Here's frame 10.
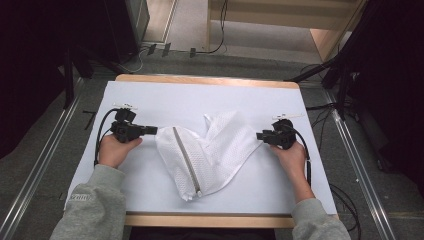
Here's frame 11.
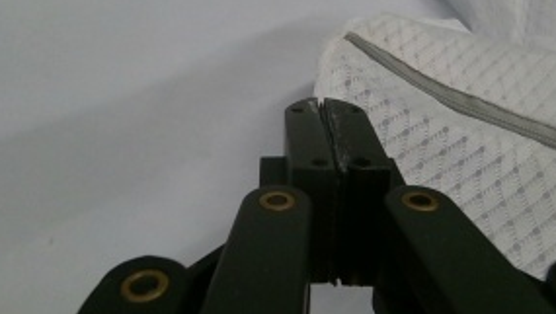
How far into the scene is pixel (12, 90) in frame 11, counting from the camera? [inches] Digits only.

5.5

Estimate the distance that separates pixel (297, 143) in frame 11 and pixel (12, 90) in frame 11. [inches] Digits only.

4.1

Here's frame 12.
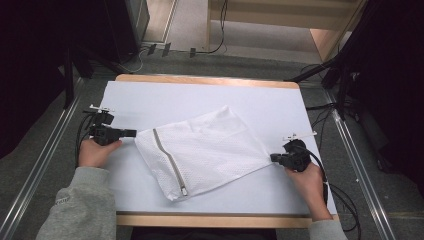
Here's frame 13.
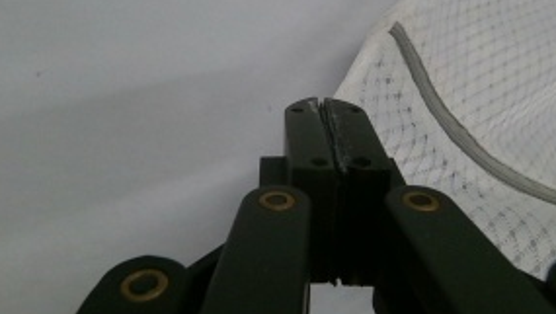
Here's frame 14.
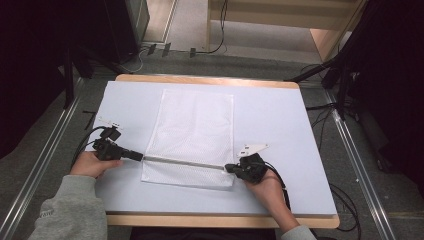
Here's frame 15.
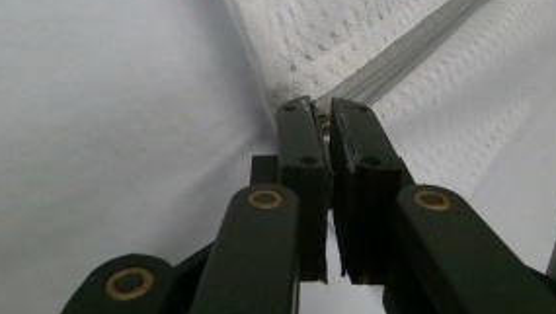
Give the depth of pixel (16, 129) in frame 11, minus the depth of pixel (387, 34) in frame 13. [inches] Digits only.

-1.8

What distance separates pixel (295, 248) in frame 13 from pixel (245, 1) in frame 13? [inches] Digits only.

4.5

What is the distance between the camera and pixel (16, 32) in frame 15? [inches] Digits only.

3.8

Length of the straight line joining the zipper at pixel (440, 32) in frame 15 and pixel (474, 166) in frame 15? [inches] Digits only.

2.6

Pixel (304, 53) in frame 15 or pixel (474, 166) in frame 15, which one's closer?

pixel (304, 53) in frame 15

